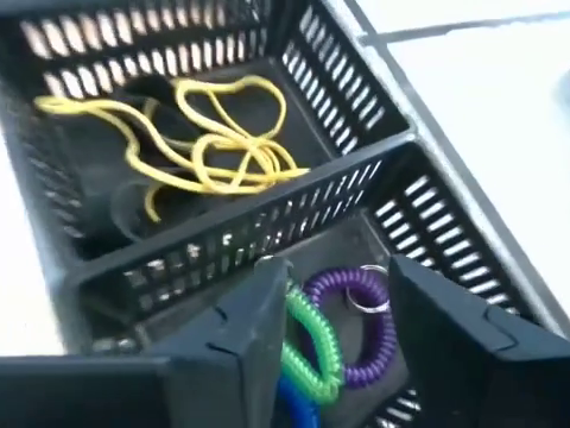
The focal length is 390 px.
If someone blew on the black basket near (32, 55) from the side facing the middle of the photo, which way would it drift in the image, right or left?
left

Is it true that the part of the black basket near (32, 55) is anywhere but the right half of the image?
yes

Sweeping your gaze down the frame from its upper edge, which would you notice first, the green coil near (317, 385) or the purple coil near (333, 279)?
the purple coil

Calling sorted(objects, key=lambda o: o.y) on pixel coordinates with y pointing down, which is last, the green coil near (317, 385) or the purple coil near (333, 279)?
the green coil

